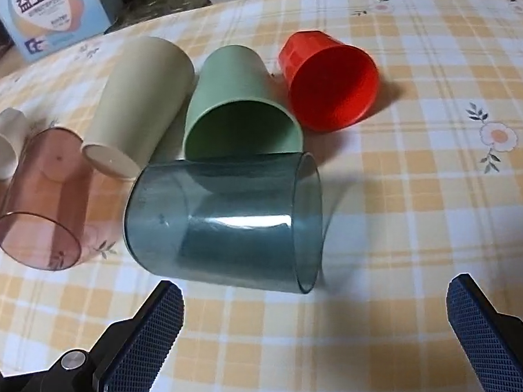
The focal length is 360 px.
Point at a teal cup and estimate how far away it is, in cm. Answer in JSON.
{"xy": [242, 222], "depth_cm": 15.1}
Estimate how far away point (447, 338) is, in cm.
16.7
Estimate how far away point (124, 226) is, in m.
0.165
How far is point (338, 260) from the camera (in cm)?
20.3
